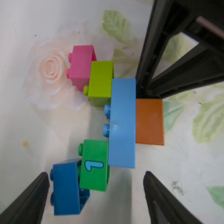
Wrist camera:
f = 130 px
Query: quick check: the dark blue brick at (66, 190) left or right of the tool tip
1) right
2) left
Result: 2
